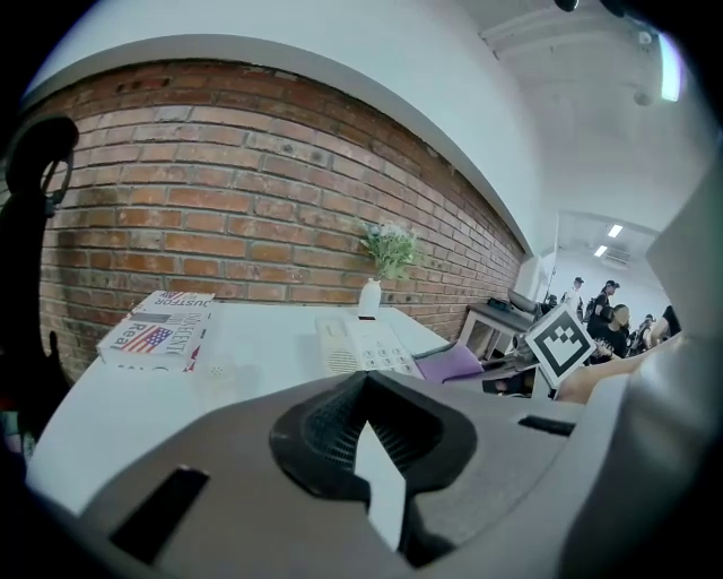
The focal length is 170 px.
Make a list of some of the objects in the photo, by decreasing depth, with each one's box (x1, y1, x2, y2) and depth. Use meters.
- white flower vase: [357, 278, 382, 318], 0.508 m
- green flower bouquet: [360, 223, 418, 280], 0.499 m
- white telephone: [316, 318, 424, 379], 0.274 m
- purple folder: [413, 342, 482, 383], 0.214 m

